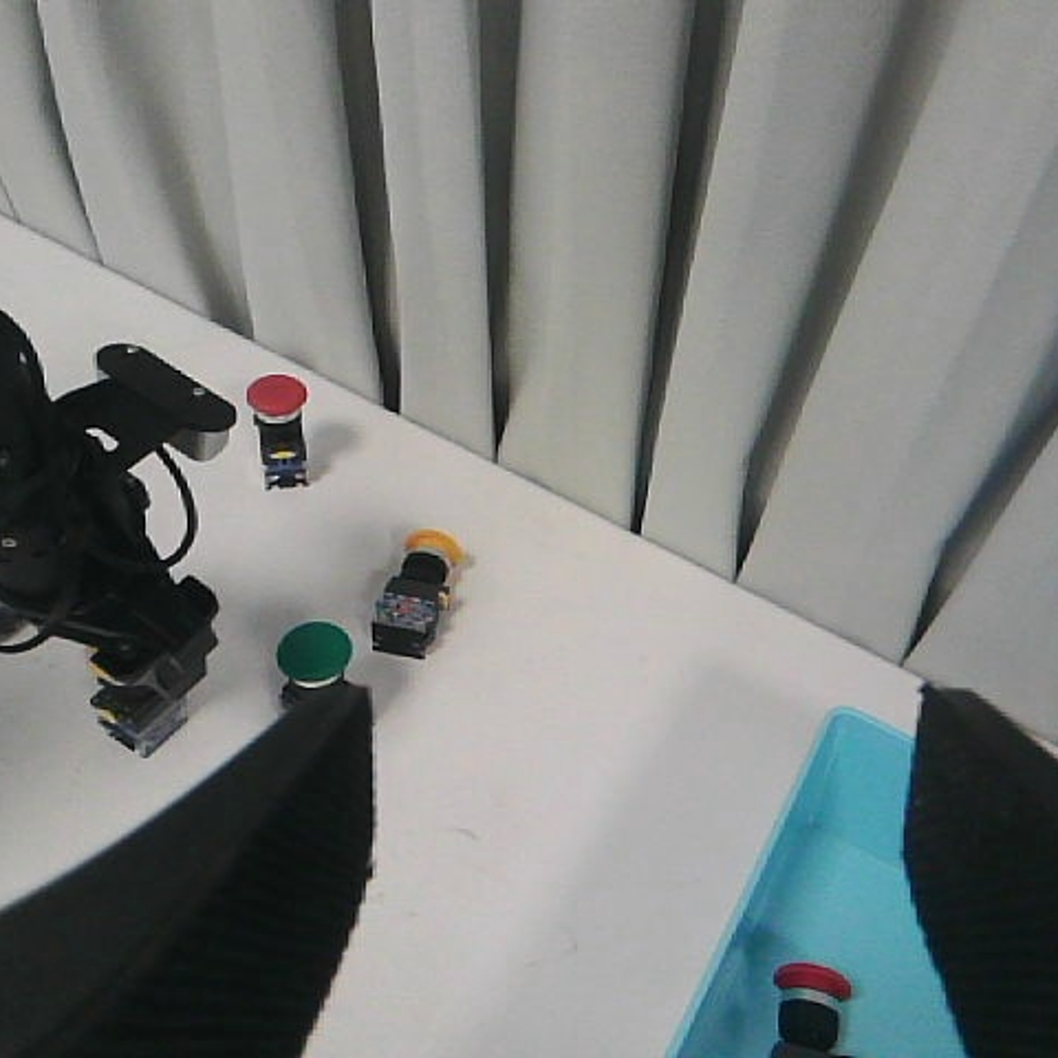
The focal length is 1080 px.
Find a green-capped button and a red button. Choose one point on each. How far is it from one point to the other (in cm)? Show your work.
Green-capped button: pixel (311, 655), depth: about 58.3 cm
Red button: pixel (278, 395), depth: about 72.0 cm
Gap across the image: about 16.5 cm
Depth gap = 72.0 - 58.3 = 13.7 cm
Straight-line distance = sqrt(gap across the image^2 + depth gap^2) = sqrt(16.5^2 + 13.7^2) = 21.4 cm
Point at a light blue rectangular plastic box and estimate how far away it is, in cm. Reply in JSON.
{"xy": [827, 898], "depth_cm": 59.8}
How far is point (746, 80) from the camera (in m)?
0.503
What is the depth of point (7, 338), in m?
0.375
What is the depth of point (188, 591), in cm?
49.2
